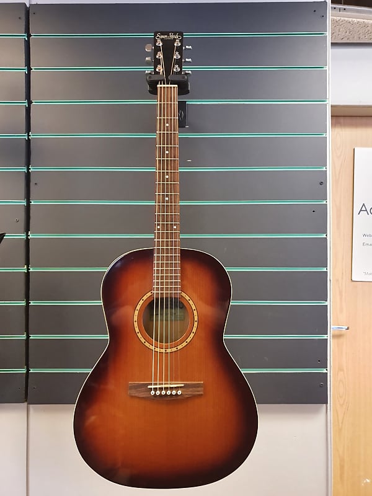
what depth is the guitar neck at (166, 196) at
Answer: Approximately 97.7 centimeters
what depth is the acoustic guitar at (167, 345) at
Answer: Approximately 95.2 centimeters
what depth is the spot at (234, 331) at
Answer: Approximately 113.0 centimeters
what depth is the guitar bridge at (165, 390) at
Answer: Approximately 94.7 centimeters
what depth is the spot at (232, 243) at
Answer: Approximately 113.8 centimeters
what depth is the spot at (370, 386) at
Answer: Approximately 134.4 centimeters
